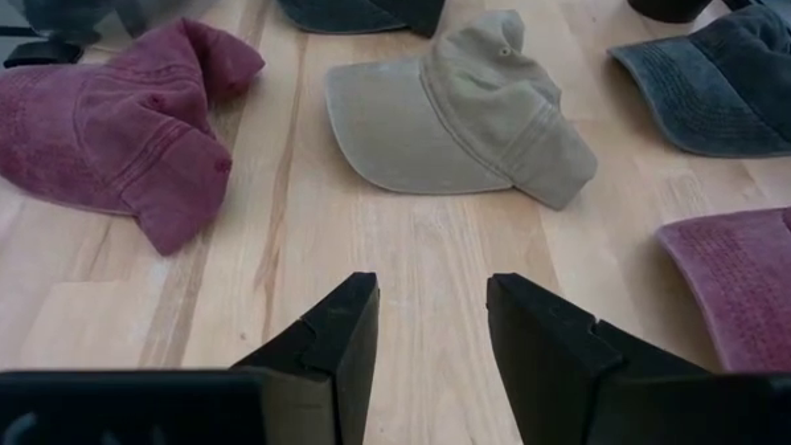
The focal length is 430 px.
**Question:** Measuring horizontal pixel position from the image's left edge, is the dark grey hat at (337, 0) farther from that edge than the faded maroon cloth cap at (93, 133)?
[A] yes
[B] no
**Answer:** A

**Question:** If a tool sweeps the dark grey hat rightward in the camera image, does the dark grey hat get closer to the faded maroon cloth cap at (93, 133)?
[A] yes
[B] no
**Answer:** B

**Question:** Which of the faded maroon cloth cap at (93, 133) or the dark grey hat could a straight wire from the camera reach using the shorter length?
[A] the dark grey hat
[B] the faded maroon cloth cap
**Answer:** B

